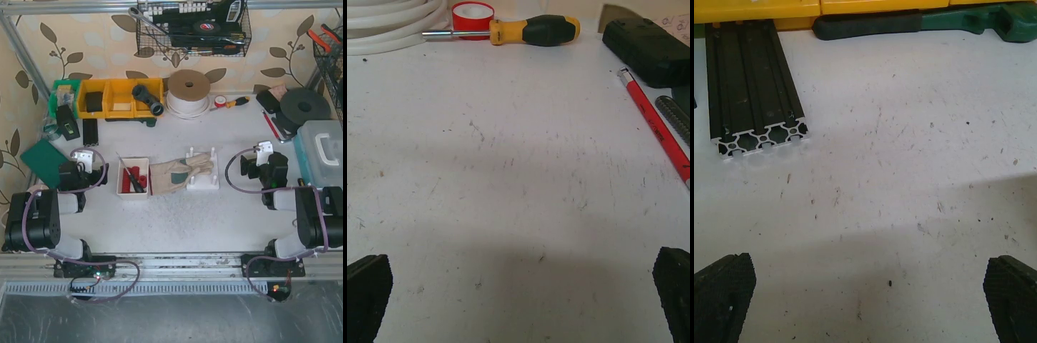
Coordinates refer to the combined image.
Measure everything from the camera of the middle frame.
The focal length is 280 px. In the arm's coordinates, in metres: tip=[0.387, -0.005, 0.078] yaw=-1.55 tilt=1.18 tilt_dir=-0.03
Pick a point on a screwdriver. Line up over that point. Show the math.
Screwdriver: pixel (528, 31)
Spot straight below the gripper: (501, 315)
Gap right in the picture ≈ 0.015 m
Gap up in the picture ≈ 0.295 m
Picture right, in the arm's axes = (cos(yaw), sin(yaw)) = (cos(-1.55), sin(-1.55)) = (0.021, -1.000)
Picture up, in the arm's axes = (-sin(yaw), cos(yaw)) = (1.000, 0.021)
Move = gap right × picture right + gap up × picture up = 0.015 × (0.021, -1.000) + 0.295 × (1.000, 0.021) = (0.295, -0.009) m
Goal = tip + move = (0.387, -0.005) + (0.295, -0.009) = (0.682, -0.014) m
Distance to move = √(0.295² + (-0.009)²) = 0.295 m
Already lined up (within 0.02 m)? 0.295 ≥ 0.02, so no
